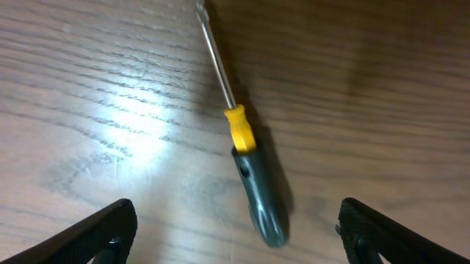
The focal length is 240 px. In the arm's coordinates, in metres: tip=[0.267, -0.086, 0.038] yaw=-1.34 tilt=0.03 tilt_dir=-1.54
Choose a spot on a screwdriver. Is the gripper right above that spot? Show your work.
Screwdriver: at (266, 212)
Where the gripper would land: (230, 162)
Offset right in the image ~ 0.020 m
Offset up in the image ~ -0.031 m
Image right, in the arm's axes = (cos(yaw), sin(yaw)) = (cos(-1.34), sin(-1.34)) = (0.229, -0.973)
Image up, in the arm's axes = (-sin(yaw), cos(yaw)) = (0.973, 0.229)
Move = offset right * image right + offset up * image up = 0.020 * (0.229, -0.973) + (-0.031) * (0.973, 0.229) = (-0.026, -0.027) m
Target = tip + move = (0.267, -0.086) + (-0.026, -0.027) = (0.241, -0.113) m
Length of the move = sqrt((-0.026)**2 + (-0.027)**2) = 0.037 m
Lined up (within 0.02 m)? 0.037 >= 0.02, so no
